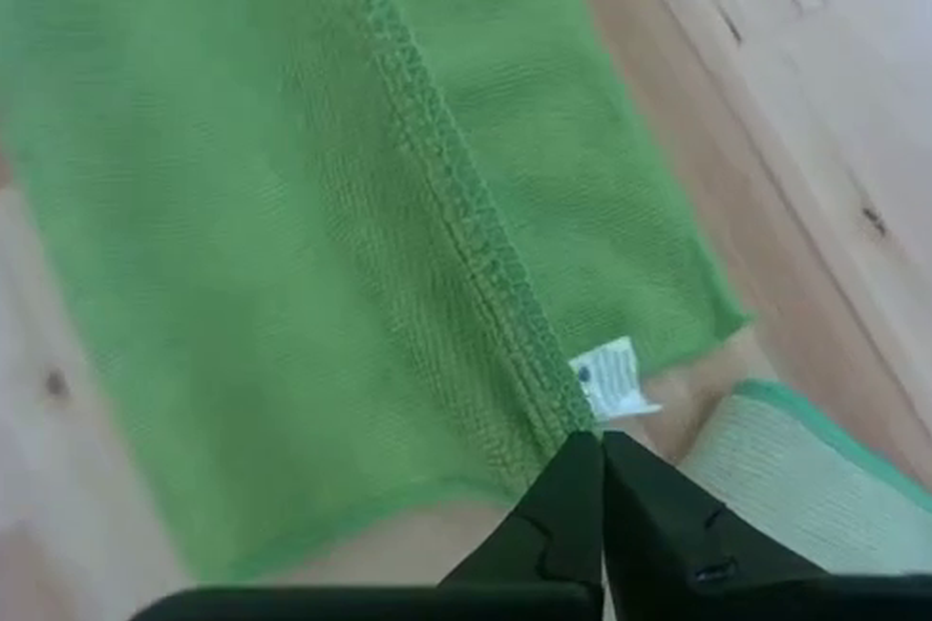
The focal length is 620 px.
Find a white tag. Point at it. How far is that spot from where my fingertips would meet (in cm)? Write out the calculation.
Where the fingertips would meet: pixel (595, 452), depth ≈ 10.9 cm
White tag: pixel (612, 379), depth ≈ 17.1 cm
Ahead = object depth - fingertip depth = 17.1 - 10.9 = 6.2 cm
Right of the fingertips ≈ 1.1 cm
Down from the fingertips ≈ -1.0 cm
Total distance = √(ahead² + right² + down²) = √(6.2² + 1.1² + (-1.0)²) = 6.4 cm
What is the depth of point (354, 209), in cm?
16.3
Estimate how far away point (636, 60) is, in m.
0.19
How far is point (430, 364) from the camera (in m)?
0.16
